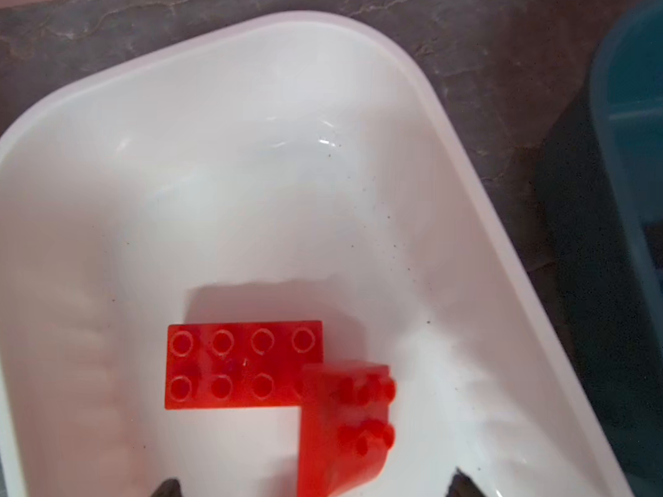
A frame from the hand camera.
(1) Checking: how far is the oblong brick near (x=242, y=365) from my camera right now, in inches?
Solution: about 6.6 in
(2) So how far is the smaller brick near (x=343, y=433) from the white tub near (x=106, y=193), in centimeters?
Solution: about 13.3 cm
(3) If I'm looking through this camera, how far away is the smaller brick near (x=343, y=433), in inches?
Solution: about 5.7 in
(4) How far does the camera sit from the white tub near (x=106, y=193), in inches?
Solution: about 7.1 in
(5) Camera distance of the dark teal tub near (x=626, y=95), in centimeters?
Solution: about 19.8 cm
